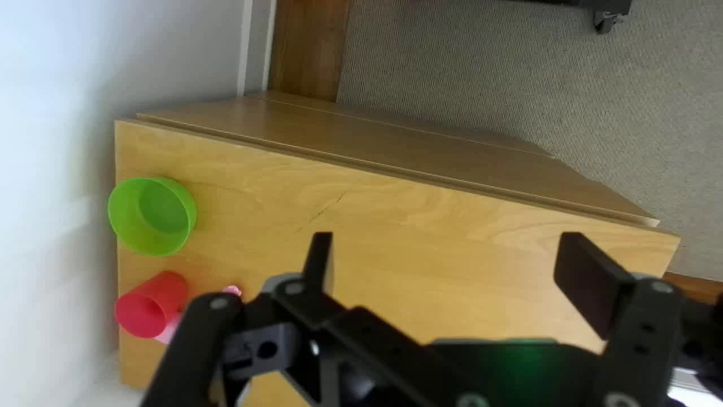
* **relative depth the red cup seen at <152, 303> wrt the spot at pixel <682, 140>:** -61.5 centimeters.
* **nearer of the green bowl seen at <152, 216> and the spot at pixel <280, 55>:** The green bowl seen at <152, 216>.
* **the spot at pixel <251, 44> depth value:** 113.1 centimeters.
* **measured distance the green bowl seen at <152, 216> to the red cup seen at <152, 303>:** 13.4 centimeters.
